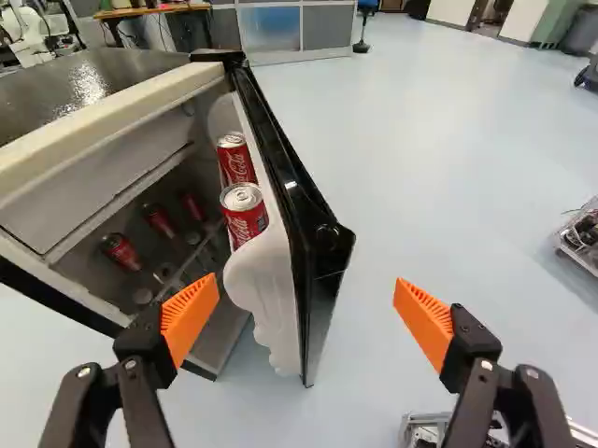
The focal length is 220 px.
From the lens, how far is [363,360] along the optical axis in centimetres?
78.5

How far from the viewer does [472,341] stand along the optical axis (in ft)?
0.36

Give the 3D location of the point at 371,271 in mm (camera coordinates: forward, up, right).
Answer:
(1036, -176, 293)

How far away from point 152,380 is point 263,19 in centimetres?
407.4

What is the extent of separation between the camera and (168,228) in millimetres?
622

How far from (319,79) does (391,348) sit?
3.17 meters

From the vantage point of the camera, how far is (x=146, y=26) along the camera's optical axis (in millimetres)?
2425

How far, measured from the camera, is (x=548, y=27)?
4.31 metres

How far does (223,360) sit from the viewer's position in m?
0.74

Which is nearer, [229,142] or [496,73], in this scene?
[229,142]

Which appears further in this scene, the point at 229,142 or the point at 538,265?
the point at 538,265

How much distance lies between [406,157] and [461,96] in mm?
1675

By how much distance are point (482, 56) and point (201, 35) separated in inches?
182.53

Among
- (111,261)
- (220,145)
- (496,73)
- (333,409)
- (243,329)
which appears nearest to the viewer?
(220,145)

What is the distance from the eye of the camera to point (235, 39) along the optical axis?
292.3 centimetres

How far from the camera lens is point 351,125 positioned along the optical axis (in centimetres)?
203.6

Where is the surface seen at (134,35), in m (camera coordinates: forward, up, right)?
(2.420, 2.239, -1.961)

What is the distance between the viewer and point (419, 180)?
151.3 centimetres

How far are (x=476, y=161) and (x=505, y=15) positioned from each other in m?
7.00

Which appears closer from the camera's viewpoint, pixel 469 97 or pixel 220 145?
pixel 220 145

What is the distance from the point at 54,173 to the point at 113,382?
0.26 m

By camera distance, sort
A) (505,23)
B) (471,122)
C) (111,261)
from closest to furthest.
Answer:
1. (111,261)
2. (471,122)
3. (505,23)

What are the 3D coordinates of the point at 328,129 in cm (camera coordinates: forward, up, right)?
(198.1, 92.5, 18.1)
